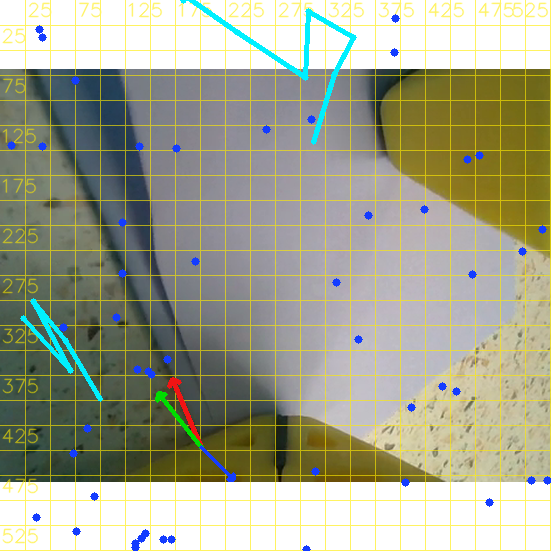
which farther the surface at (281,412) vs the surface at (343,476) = surface at (281,412)
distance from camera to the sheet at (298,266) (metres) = 0.085
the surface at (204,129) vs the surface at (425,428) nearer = surface at (204,129)
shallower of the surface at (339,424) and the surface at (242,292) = surface at (242,292)
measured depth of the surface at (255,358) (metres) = 0.085
